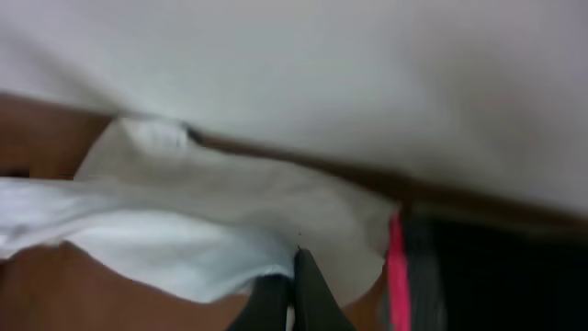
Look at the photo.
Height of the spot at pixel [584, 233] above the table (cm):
0.0
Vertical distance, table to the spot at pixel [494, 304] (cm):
8.0
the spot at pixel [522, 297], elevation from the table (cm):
7.6
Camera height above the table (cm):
46.2
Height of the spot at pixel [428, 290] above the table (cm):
10.3
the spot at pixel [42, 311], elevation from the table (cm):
0.0
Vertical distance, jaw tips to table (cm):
36.3
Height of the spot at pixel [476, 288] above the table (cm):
8.6
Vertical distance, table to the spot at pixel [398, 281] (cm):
9.7
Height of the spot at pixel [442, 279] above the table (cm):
10.0
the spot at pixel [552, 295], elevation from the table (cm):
7.3
